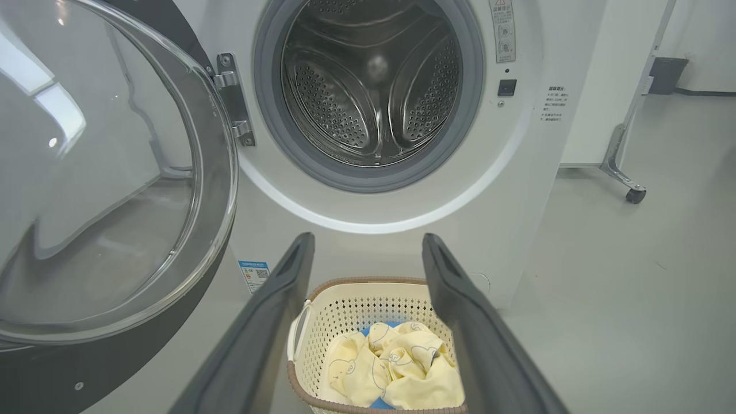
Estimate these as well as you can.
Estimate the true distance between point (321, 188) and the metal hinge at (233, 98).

0.200 metres

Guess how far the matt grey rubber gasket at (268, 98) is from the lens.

0.430 metres

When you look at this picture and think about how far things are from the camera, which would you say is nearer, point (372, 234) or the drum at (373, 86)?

point (372, 234)

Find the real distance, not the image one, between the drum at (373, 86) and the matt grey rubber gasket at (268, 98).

0.343 metres

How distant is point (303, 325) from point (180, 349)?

0.329 metres

